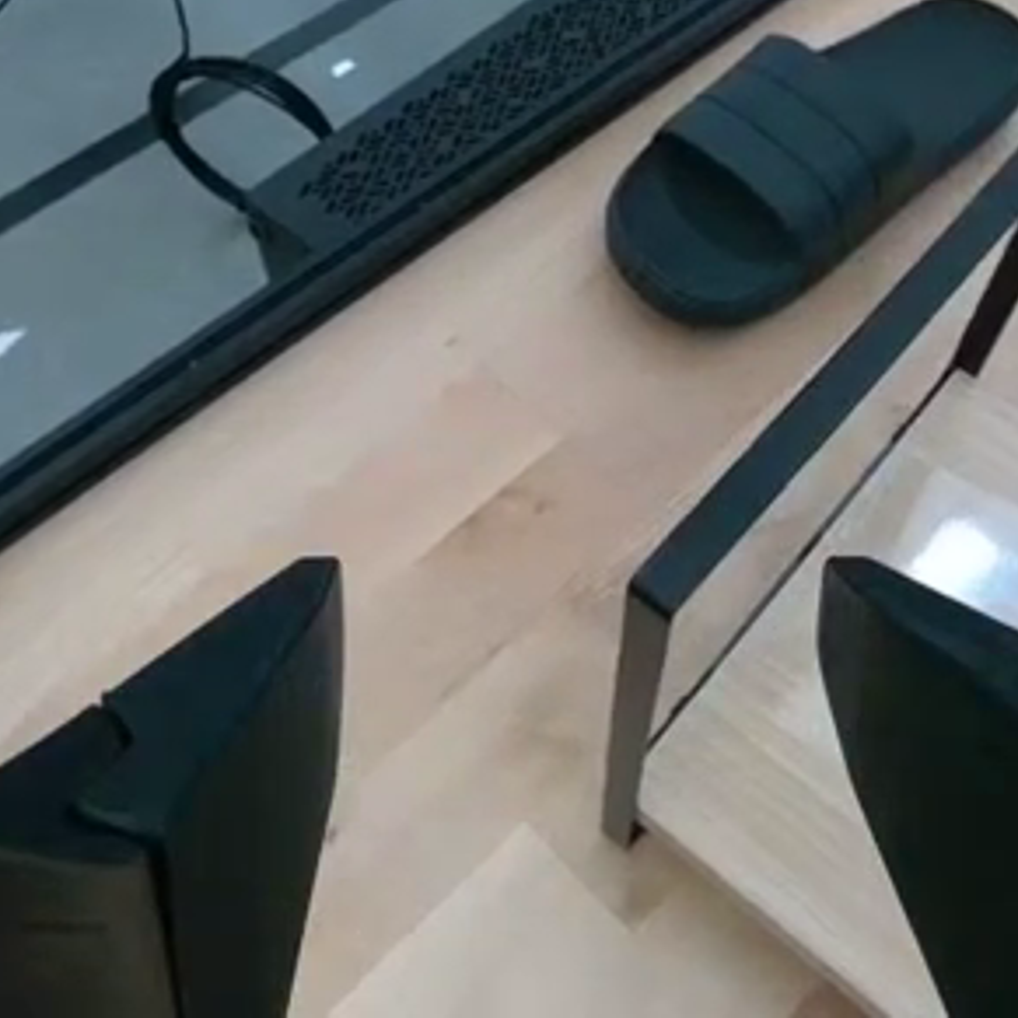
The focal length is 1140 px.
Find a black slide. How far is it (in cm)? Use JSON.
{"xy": [771, 176], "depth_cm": 45.4}
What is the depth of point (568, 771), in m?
0.371
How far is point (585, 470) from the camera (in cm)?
43.7
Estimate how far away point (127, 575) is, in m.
0.419
